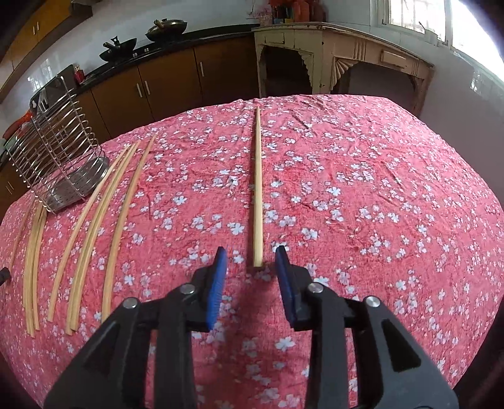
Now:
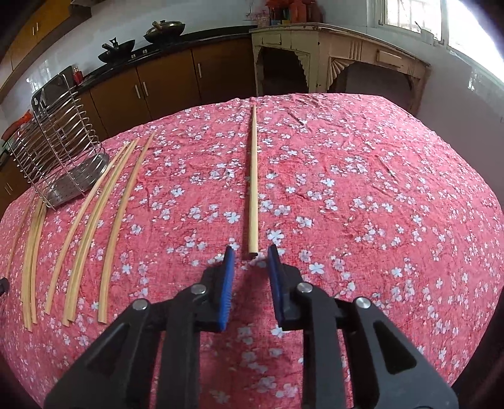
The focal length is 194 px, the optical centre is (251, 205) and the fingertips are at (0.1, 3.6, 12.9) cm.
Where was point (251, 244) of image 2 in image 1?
[255, 258]
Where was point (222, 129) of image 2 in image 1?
[225, 132]
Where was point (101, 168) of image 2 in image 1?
[101, 172]
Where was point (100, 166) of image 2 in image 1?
[101, 170]
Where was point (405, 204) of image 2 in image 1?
[411, 213]
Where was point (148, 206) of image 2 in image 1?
[150, 215]
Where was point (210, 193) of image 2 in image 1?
[213, 201]
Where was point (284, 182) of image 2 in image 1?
[290, 191]
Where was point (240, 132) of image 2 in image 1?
[244, 136]
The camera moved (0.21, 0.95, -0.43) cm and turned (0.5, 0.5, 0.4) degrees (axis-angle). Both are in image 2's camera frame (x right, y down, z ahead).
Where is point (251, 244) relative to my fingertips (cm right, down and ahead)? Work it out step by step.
Same point in image 1: (255, 258)
Lens distortion: small
Without the rotation = (255, 258) rotated by (-0.5, -0.5, -0.4) degrees = (254, 260)
Disparity in y = 260 - 244 = 16 px
Pixels from centre = 260 - 205 = 55 px
Depth = (focal length × move down - pixels from centre × move ahead) / disparity = (194 × 0.95 - 55 × (-0.43)) / 16 = (184.3 - (-23.65)) / 16 = 207.95 / 16 = 13.0 cm
Right of the camera = (x - centre x) × depth / focal length = (251 - 251) × 13.0 / 194 = 0.0 cm
Down from the camera = (y - centre y) × depth / focal length = (244 - 205) × 13.0 / 194 = 2.6 cm
Offset = (right, down, depth) - fingertips = (0.0, 2.6, 13.0) - (0.1, 3.6, 12.9) = (-0.1, -1.0, 0.1) cm
Between the fingers? yes
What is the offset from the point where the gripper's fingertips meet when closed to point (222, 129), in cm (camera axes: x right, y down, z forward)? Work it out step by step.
Same point in image 1: (225, 132)
Lens distortion: small
Without the rotation = (225, 132) rotated by (-0.5, -0.5, -0.4) degrees = (223, 134)
Disparity in y = 134 - 129 = 5 px, too small to triangulate
Depth by eye ≈ 24.8 cm
Right of the camera ≈ -3.9 cm
Down from the camera ≈ -10.3 cm
Offset = (right, down, depth) - fingertips = (-3.9, -10.3, 24.8) - (0.1, 3.6, 12.9) = (-4.0, -13.9, 11.9) cm
Between the fingers? no
